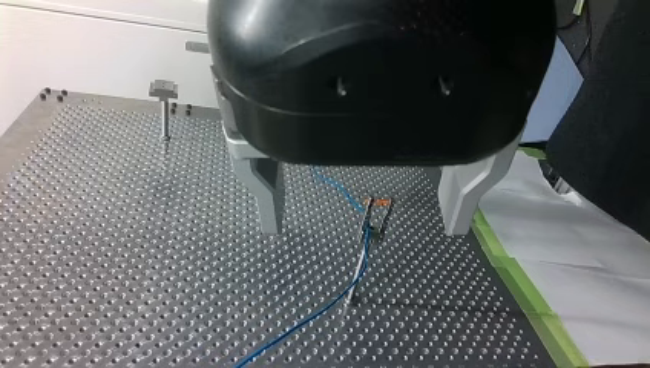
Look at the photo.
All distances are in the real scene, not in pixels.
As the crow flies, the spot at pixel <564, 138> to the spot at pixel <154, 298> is 97.8 centimeters.
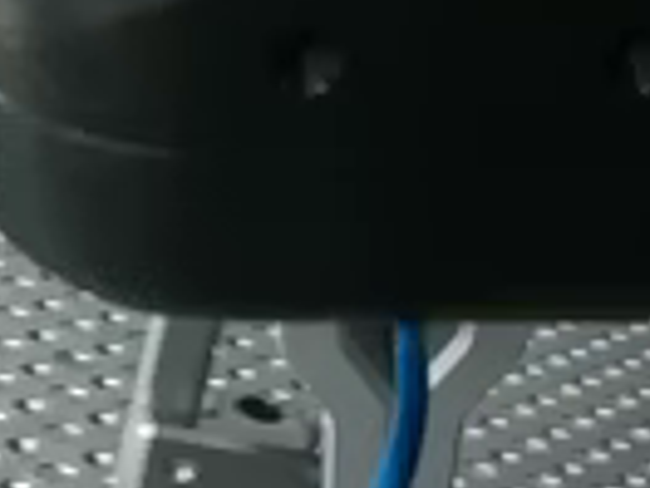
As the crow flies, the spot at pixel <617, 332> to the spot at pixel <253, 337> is 14.9 centimeters.
